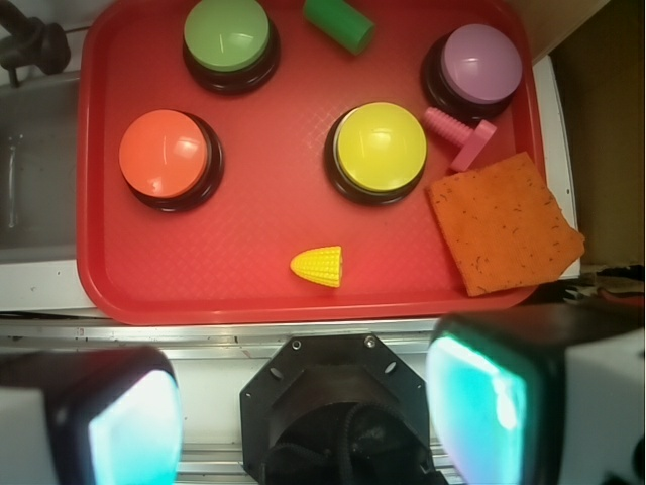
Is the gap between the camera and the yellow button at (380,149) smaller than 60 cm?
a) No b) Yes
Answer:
b
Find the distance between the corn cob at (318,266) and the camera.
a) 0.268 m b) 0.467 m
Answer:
a
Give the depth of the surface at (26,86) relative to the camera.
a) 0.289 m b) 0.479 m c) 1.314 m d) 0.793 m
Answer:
a
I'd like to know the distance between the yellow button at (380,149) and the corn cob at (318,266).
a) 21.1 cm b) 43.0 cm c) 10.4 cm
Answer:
c
